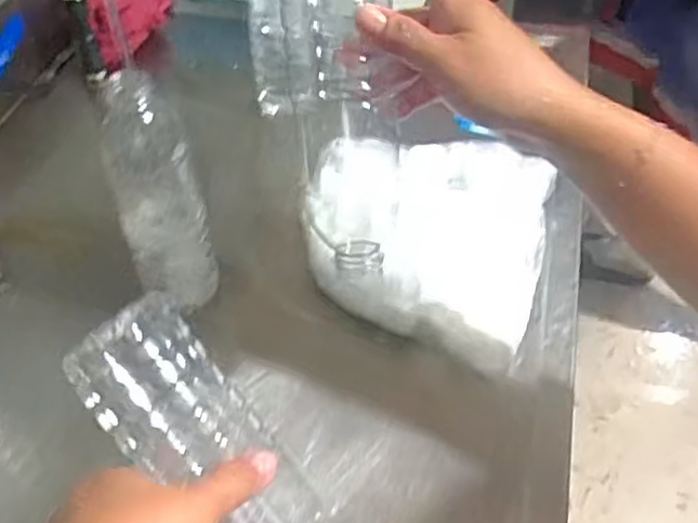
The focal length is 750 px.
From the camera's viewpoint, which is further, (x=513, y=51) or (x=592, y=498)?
(x=592, y=498)

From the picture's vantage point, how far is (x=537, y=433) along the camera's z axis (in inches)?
21.31

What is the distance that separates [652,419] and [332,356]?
115.1 centimetres

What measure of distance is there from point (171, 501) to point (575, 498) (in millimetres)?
1270

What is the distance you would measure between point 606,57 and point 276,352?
0.978 m

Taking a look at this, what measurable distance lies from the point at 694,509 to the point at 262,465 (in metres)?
1.306

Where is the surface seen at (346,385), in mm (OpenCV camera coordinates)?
(-2, 94, 569)

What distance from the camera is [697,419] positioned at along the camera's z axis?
1.507 m

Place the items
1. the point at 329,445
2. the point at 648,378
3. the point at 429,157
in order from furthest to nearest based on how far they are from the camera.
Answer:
the point at 648,378
the point at 429,157
the point at 329,445

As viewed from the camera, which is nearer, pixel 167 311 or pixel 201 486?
pixel 201 486

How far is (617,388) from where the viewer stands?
1.571 meters

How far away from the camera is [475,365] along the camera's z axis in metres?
0.557

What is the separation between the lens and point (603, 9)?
5.140 ft

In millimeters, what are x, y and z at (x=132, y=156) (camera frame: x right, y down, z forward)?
(-148, -72, 511)

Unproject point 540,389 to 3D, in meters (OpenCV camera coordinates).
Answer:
(0.141, 0.095, 0.555)

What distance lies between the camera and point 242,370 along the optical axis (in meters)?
0.577

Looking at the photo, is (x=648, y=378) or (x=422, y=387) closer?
(x=422, y=387)

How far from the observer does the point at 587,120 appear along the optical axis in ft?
1.231

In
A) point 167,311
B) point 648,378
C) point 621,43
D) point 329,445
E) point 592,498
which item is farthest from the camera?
point 648,378

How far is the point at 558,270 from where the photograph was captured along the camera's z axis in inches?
24.58

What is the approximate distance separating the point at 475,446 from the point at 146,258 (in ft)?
0.919

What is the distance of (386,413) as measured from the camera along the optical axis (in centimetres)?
55.4

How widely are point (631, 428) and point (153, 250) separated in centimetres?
123.7
